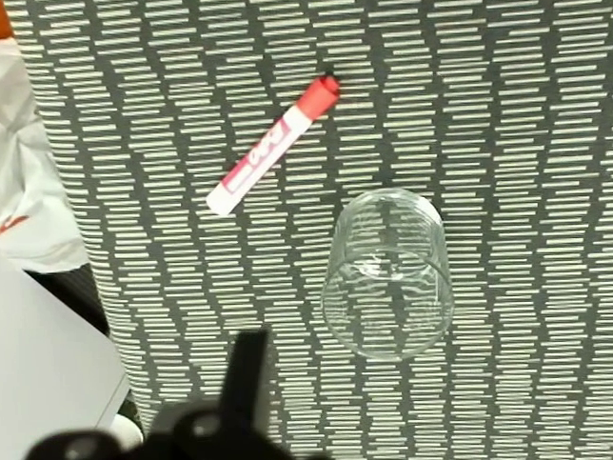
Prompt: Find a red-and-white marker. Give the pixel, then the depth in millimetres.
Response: [273, 146], 456 millimeters

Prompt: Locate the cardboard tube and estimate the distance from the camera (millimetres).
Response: I can't see the cardboard tube here.

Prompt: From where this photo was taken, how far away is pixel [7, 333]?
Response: approximately 1073 millimeters

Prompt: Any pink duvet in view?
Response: no

